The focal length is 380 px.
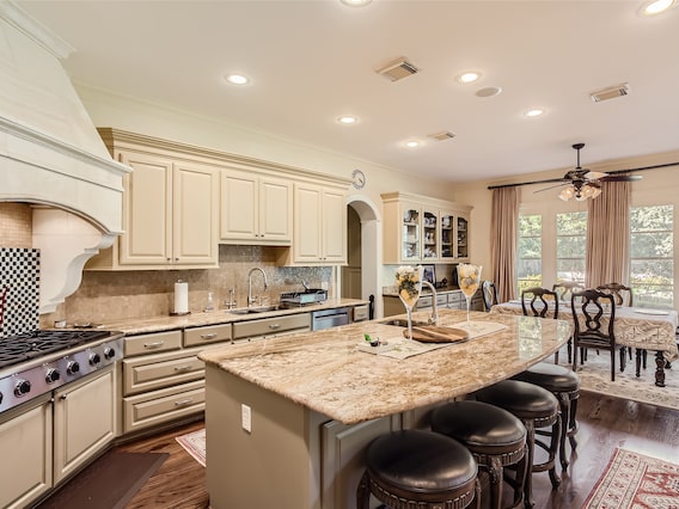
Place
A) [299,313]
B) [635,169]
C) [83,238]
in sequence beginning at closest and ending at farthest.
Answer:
[83,238]
[299,313]
[635,169]

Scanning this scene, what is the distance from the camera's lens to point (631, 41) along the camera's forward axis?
8.34 ft

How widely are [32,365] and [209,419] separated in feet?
3.21

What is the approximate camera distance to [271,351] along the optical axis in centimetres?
210

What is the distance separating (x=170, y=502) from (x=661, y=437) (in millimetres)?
3634

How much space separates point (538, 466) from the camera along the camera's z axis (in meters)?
2.28

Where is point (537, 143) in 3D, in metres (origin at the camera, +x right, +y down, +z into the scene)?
(2.55, -1.42, 4.88)

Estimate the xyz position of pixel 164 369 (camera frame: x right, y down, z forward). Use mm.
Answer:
(-1400, 923, 3060)

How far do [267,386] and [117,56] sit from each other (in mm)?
2625

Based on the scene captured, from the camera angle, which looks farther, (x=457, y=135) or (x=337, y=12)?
(x=457, y=135)

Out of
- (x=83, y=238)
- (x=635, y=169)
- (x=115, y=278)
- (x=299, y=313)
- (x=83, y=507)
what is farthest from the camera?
(x=635, y=169)

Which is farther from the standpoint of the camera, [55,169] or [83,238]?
[83,238]

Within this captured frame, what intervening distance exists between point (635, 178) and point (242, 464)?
16.5 ft

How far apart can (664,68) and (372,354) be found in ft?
10.4

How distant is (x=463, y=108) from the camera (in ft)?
12.1

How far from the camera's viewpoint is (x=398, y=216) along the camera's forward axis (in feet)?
19.3

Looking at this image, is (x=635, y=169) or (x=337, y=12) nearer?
(x=337, y=12)

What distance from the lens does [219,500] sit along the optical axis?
202 centimetres

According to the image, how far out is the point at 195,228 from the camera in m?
3.59

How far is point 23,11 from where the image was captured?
225 centimetres

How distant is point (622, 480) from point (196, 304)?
3.71m

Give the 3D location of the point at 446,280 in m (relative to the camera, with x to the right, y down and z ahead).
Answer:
(2.06, 0.49, 7.33)

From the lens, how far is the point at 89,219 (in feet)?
8.67
